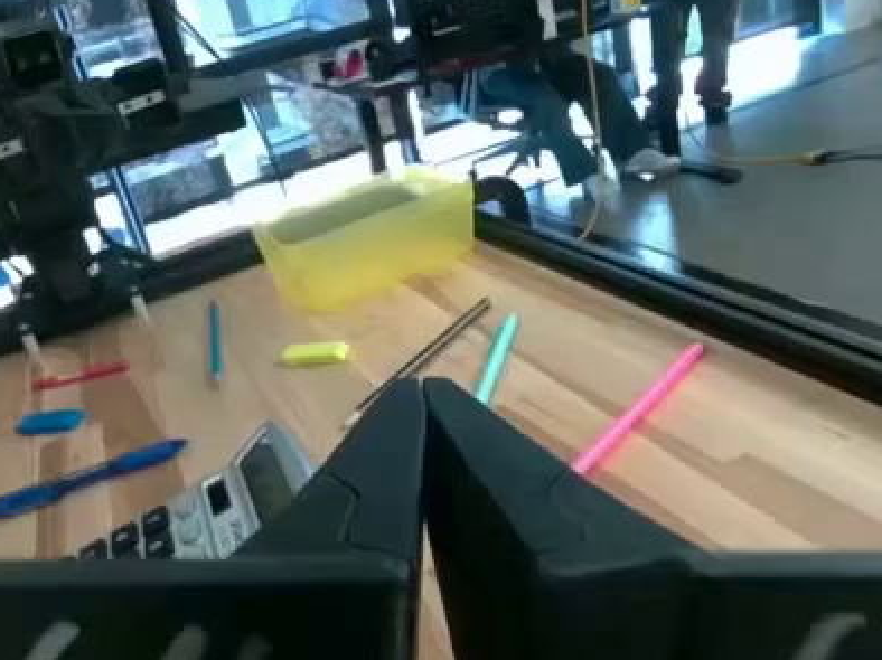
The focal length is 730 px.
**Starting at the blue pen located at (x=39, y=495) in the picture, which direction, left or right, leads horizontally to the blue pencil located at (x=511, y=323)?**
Right.

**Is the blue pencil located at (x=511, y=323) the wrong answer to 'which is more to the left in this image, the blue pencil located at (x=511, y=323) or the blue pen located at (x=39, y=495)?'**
Yes.

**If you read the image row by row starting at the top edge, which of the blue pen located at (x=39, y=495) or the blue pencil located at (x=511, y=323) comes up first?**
The blue pencil.

